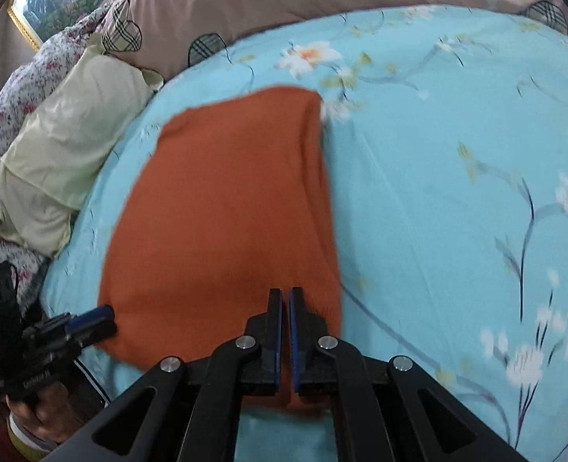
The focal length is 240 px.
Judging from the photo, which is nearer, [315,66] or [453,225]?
[453,225]

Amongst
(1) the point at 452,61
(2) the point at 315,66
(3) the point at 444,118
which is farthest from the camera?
(2) the point at 315,66

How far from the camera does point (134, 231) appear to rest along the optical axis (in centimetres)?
20.3

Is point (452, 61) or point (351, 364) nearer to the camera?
point (351, 364)

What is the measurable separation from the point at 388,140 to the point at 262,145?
0.10 meters

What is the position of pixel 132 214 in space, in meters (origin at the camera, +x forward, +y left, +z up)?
(0.222, 0.162, 0.018)

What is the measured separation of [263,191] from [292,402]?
12.7cm

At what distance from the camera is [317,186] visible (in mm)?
156

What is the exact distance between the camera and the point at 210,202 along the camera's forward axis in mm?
175

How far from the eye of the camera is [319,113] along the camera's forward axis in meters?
0.19

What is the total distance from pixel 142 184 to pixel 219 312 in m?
0.20

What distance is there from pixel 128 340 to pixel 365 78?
14.17 inches

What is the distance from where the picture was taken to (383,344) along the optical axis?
0.335 ft

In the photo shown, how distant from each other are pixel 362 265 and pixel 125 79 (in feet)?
2.48

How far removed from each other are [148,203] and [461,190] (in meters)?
0.27

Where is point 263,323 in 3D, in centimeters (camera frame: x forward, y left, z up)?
(9.2, 0.8, -3.7)

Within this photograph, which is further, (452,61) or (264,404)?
(452,61)

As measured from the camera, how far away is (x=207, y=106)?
280 mm

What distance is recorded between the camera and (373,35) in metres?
0.27

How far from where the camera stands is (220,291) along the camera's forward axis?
0.443 ft

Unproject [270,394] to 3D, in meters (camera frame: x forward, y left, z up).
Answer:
(0.063, 0.004, -0.051)

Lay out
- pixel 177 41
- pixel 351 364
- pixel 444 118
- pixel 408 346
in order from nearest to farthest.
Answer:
pixel 351 364
pixel 408 346
pixel 444 118
pixel 177 41

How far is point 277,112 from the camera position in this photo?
0.667ft
